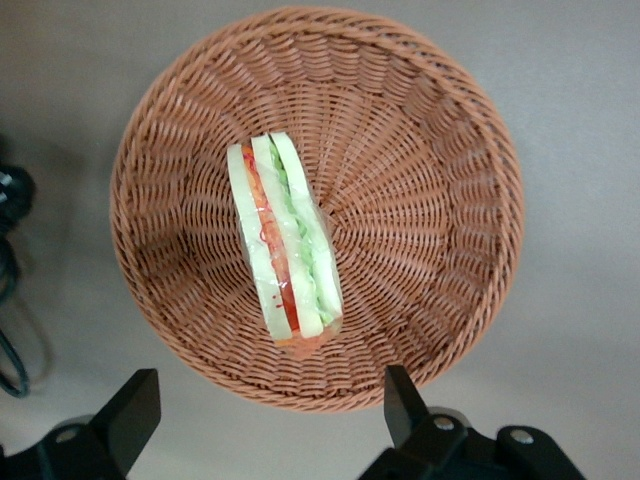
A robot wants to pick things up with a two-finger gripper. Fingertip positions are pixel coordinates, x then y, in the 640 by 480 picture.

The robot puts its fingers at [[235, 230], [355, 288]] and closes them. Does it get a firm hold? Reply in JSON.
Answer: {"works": true}

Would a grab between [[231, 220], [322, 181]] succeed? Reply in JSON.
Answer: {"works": true}

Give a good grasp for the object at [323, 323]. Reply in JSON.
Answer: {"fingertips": [[242, 261], [343, 228]]}

